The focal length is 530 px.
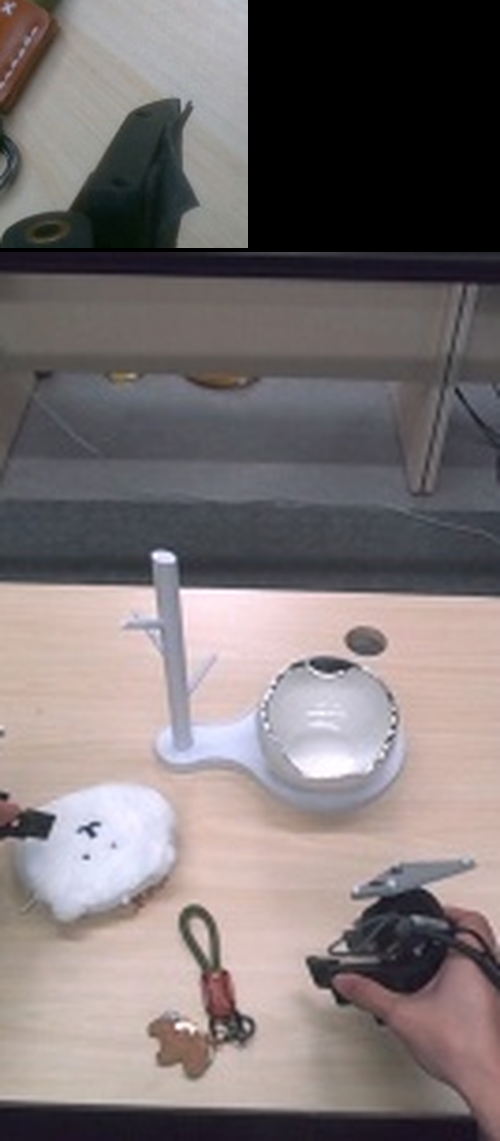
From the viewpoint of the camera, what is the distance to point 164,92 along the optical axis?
0.491ft

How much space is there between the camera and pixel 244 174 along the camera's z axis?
0.442 feet

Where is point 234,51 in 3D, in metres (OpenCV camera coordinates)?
(0.031, -0.020, 0.144)

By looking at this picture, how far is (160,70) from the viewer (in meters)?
0.152

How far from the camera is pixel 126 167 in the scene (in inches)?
3.06

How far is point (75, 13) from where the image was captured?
0.555 feet

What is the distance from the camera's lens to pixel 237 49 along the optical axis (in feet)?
0.473

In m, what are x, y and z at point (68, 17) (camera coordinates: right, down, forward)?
(-0.016, -0.033, 0.170)

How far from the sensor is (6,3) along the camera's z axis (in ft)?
0.544

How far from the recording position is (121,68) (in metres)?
0.157

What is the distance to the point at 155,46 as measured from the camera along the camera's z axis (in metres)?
0.155

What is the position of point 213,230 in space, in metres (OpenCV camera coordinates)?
(0.023, 0.027, 0.134)
